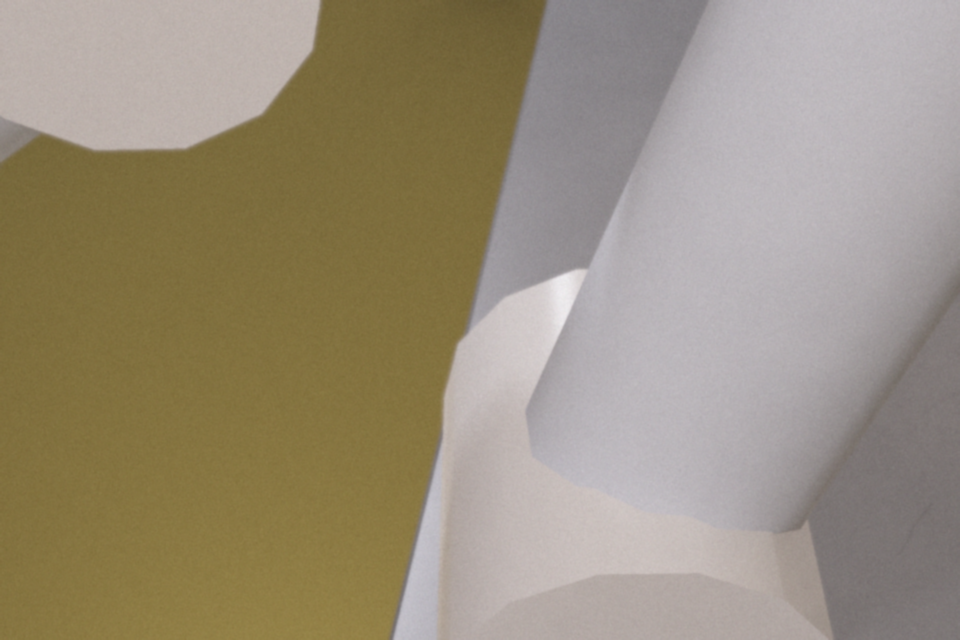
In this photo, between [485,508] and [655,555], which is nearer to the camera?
[655,555]

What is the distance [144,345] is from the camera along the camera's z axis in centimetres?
191.7

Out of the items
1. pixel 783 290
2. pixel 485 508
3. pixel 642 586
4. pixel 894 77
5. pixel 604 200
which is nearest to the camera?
pixel 894 77

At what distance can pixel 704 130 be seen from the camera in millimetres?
267

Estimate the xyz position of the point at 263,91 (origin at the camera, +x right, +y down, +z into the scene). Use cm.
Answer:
(-4.6, -4.9, 31.4)

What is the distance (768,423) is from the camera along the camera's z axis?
288 mm

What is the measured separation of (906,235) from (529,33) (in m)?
2.268

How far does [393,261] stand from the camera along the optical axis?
2.031 meters

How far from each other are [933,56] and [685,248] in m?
0.060

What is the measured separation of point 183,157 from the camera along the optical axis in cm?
223.6

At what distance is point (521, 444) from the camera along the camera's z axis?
0.333m

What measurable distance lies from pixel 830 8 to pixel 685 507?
112 millimetres

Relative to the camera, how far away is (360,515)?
1.685 metres

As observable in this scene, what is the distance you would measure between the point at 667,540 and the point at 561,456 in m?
0.031

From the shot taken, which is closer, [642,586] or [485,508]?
[642,586]

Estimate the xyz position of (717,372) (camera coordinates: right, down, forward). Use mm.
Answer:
(45, 10, 282)

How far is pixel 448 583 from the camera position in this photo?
1.091 ft

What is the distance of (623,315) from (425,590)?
27.6 centimetres

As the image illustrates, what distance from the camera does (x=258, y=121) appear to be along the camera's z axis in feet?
7.557

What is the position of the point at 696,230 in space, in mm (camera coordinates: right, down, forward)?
(40, -16, 272)

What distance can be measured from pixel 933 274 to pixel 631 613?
93 mm

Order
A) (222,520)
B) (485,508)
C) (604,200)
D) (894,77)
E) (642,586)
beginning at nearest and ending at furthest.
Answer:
(894,77) → (642,586) → (485,508) → (604,200) → (222,520)
